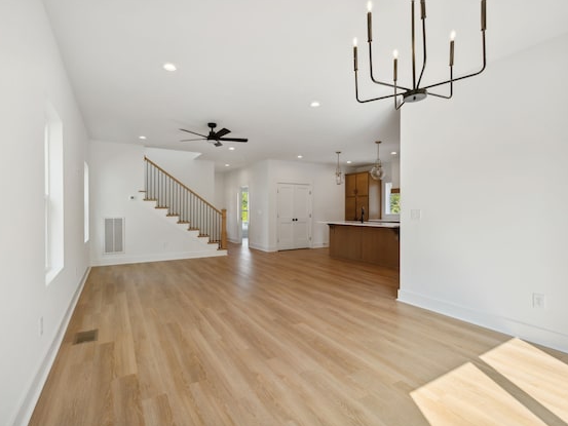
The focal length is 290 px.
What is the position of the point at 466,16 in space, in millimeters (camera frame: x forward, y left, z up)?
(2287, -1447, 1552)

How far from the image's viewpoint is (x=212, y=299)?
3.92m

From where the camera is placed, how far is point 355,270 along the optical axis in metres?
5.85

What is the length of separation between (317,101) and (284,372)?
3.45 metres

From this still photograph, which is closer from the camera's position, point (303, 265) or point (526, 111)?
point (526, 111)

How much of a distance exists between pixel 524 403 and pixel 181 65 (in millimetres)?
4023

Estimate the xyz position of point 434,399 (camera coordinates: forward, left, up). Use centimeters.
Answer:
(184, -97, -121)

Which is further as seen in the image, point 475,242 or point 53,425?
point 475,242

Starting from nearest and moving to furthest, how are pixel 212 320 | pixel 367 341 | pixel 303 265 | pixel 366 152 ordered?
pixel 367 341 → pixel 212 320 → pixel 303 265 → pixel 366 152

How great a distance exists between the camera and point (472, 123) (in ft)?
10.2

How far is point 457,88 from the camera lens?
321cm

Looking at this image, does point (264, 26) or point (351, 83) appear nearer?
point (264, 26)

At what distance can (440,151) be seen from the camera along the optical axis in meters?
3.41

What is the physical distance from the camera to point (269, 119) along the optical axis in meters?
4.90

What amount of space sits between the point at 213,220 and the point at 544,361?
7910 millimetres

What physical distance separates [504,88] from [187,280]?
503cm

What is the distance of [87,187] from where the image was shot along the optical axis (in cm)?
581

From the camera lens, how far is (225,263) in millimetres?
6639

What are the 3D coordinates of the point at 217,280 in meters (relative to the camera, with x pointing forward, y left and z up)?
(4.96, 1.16, -1.18)

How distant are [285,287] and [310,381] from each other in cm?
249

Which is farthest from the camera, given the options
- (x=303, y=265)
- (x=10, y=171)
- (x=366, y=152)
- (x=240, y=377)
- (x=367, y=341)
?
(x=366, y=152)

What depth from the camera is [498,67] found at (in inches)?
115

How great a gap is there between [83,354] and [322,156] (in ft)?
23.0
